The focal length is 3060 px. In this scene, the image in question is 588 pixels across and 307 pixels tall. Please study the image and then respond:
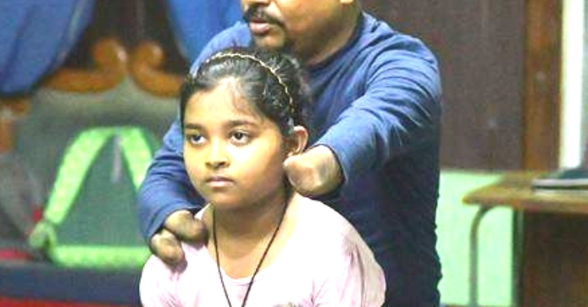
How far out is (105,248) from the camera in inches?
371

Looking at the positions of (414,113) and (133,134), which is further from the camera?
(133,134)

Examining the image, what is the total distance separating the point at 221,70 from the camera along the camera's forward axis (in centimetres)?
406

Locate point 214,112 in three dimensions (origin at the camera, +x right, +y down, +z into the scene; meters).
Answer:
(-0.10, -0.05, 4.01)

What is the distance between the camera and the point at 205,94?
404cm

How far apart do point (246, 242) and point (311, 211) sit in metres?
0.10

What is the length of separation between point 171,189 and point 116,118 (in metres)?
5.43

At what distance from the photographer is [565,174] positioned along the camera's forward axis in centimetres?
837

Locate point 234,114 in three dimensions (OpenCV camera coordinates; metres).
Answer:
(-0.08, -0.05, 3.99)

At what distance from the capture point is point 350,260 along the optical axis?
4036 millimetres

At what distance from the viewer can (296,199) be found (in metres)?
4.16

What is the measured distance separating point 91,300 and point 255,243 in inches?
205

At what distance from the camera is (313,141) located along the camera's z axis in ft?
14.0

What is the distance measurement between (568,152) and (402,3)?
70 centimetres

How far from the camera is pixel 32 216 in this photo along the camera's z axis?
387 inches

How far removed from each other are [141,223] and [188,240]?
24 centimetres

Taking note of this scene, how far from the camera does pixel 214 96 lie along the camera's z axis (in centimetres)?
403

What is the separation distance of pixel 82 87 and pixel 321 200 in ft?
18.3

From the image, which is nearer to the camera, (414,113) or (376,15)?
(414,113)

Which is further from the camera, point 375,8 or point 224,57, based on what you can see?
point 375,8

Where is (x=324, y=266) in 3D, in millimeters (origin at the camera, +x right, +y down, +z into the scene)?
(40, 148, 4002)
